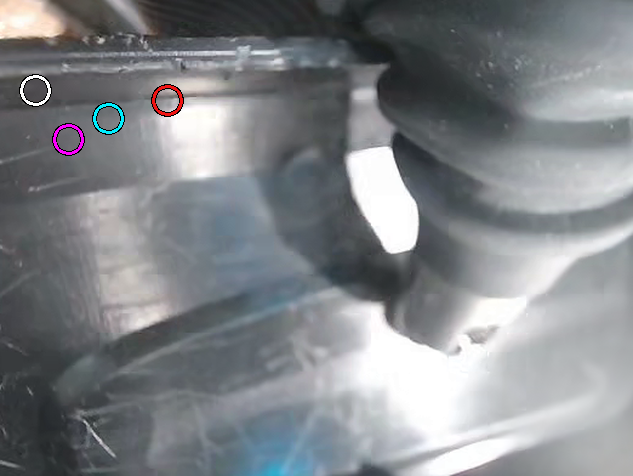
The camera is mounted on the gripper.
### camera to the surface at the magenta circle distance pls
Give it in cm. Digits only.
7.3

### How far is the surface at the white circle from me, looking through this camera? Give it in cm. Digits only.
6.3

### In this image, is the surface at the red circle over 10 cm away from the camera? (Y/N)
N

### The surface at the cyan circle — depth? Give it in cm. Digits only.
7.5

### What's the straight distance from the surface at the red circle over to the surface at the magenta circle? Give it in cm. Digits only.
2.1

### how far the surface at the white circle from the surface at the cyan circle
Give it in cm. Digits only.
1.3

